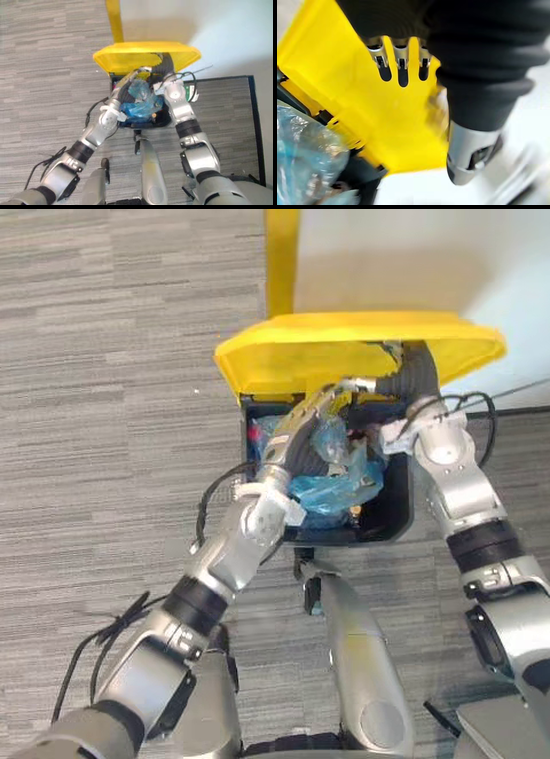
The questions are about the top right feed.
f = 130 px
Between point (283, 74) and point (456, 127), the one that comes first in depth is point (456, 127).
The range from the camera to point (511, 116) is 32.1 cm.
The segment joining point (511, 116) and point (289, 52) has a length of 47.0 cm.
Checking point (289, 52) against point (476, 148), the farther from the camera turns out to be point (289, 52).
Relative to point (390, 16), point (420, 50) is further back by 6.0 cm.
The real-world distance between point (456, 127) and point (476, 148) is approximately 2.0 cm.
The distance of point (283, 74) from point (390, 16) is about 26.0 cm.
